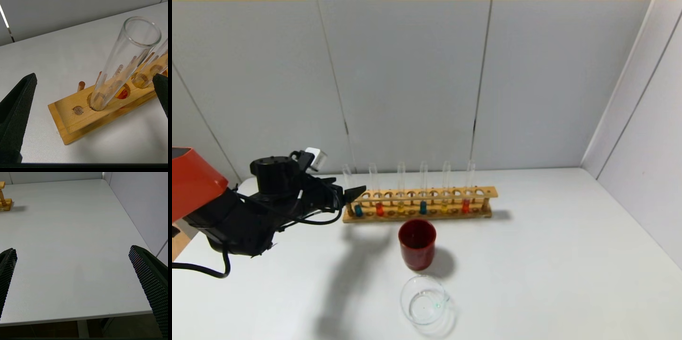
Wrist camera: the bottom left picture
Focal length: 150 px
What distance separates the rack at pixel (4, 203) from pixel (107, 310)?

20.7 in

Could you tell me how far apart pixel (52, 182) and pixel (165, 217) really are?

22.9 in

Need depth of the rack at pixel (4, 203) from the camera.

21.6 in

